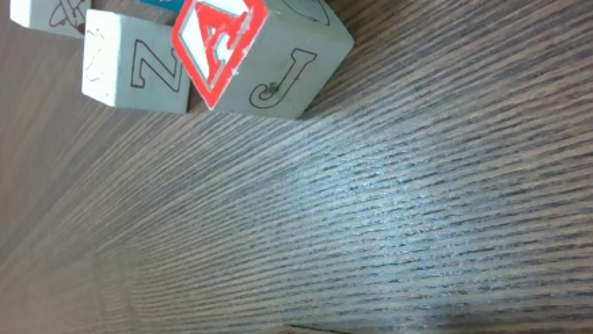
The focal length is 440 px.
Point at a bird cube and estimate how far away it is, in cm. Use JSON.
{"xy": [262, 38], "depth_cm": 9.7}
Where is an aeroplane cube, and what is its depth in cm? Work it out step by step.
Location: (136, 78)
Edge pixels: (132, 108), (142, 20)
Size in pixels = √((142 − 132)² + (108 − 20)²) = 89 px
True size ≈ 3.0 cm
Distance from the camera = focal length × true size / size in pixels = 440 × 3.0 / 89 = 14.8 cm
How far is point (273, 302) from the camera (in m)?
0.145
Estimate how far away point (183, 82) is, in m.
0.166
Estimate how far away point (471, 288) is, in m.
0.098
